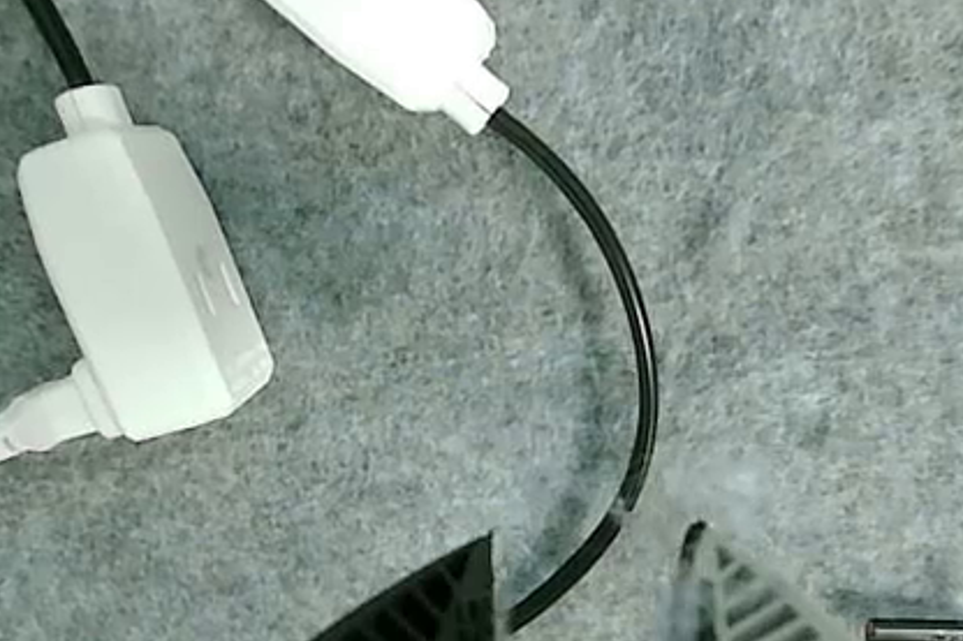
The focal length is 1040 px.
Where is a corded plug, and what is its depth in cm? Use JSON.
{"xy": [133, 246], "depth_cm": 16.2}
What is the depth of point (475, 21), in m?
0.153
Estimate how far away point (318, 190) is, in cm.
18.3
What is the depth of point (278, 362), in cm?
19.3
